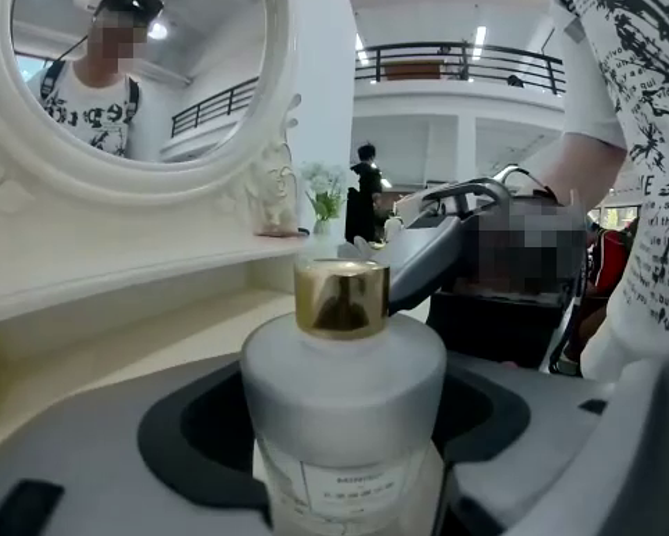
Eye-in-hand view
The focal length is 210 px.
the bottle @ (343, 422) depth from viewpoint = 6.6 cm
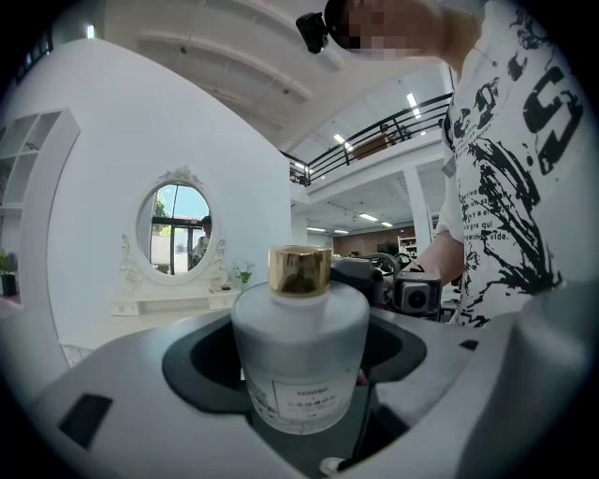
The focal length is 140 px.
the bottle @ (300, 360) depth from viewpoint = 5.9 cm
